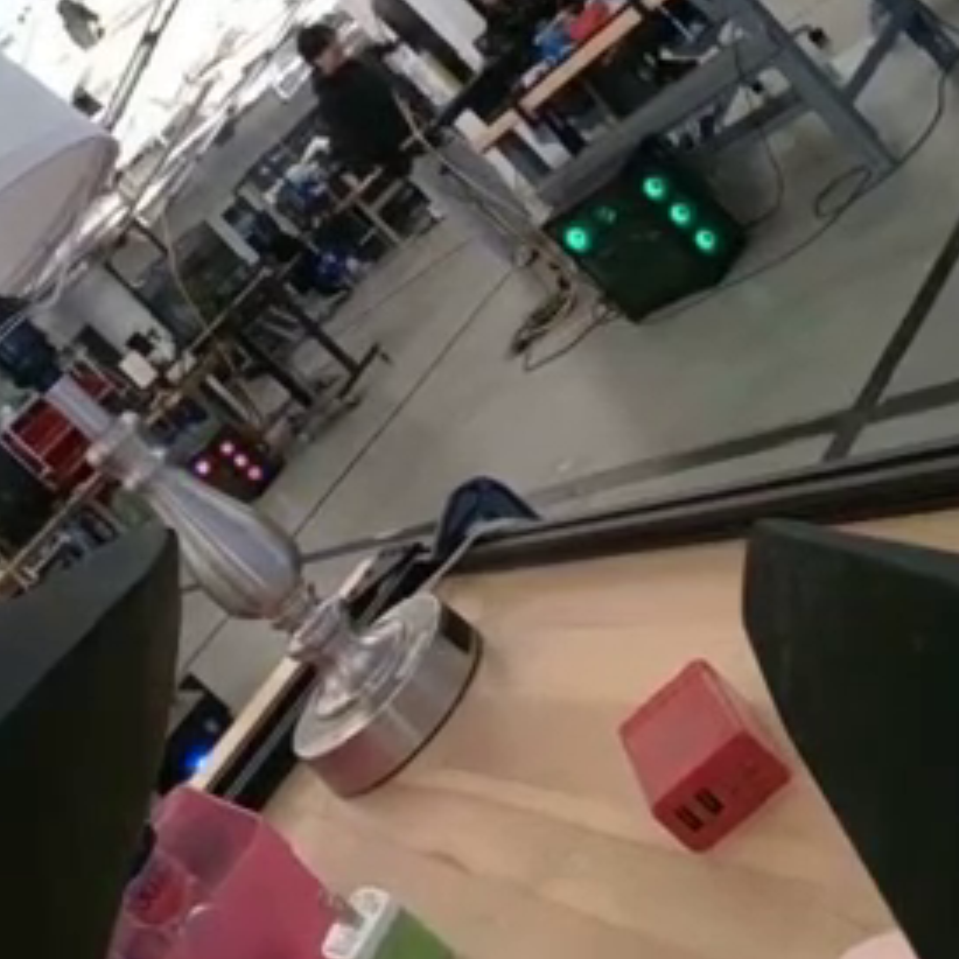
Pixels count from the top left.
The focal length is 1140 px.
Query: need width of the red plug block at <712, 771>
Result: I'd estimate 4.7 centimeters.
